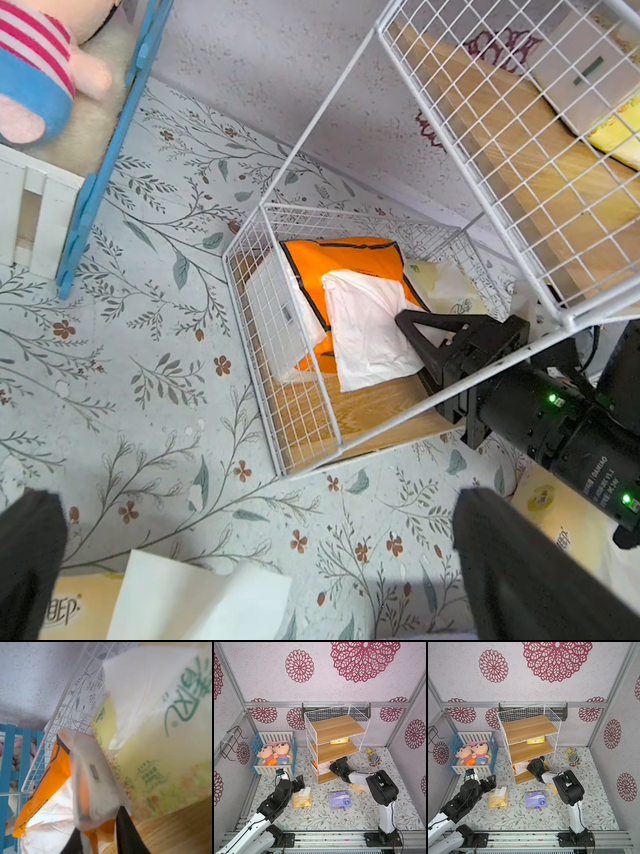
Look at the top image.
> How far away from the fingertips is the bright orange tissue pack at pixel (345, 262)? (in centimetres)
About 30.3 centimetres from the bright orange tissue pack at pixel (345, 262).
